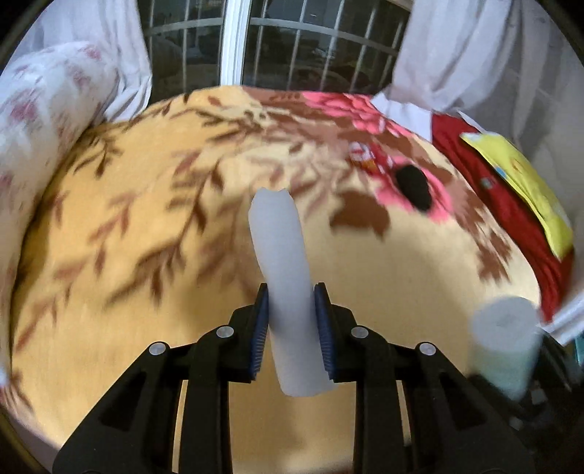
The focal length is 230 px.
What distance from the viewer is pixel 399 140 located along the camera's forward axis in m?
0.47

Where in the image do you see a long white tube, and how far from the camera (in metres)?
(285, 269), 0.110 metres

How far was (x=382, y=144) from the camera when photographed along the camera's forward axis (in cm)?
44.4

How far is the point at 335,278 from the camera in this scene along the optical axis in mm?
230

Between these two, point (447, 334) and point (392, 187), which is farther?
point (392, 187)

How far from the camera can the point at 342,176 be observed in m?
0.34

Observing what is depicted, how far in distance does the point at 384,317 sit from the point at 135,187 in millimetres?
341

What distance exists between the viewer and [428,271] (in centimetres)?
24.6

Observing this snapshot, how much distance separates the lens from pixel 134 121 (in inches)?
14.07

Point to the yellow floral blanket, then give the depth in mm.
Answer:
(127, 255), 195 mm

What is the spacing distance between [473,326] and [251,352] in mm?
262

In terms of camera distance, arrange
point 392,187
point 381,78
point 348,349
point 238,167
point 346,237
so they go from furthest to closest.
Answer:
1. point 381,78
2. point 392,187
3. point 238,167
4. point 346,237
5. point 348,349

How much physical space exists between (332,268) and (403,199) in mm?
195

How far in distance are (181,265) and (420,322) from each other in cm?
24.7

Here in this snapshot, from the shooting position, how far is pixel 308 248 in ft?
0.82

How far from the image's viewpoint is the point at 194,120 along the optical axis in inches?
14.64

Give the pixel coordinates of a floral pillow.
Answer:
(40, 120)

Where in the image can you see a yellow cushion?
(518, 190)

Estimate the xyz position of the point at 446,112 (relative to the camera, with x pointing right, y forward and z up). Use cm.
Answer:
(50.2, 52.6, 40.8)

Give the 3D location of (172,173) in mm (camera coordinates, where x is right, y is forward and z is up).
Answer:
(-171, 276, 89)

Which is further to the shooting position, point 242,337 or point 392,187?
point 392,187
